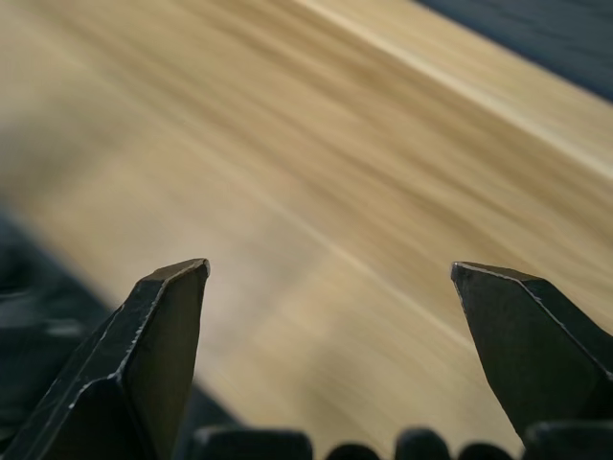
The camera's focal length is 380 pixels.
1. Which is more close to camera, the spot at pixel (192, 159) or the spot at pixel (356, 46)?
The spot at pixel (192, 159).
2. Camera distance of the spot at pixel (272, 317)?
About 19.0 cm.
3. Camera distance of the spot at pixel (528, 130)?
About 24.4 cm.
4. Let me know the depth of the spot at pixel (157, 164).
About 22.2 cm.
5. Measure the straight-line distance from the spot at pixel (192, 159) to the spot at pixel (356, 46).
About 14.2 cm.
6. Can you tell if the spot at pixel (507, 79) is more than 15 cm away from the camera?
Yep.
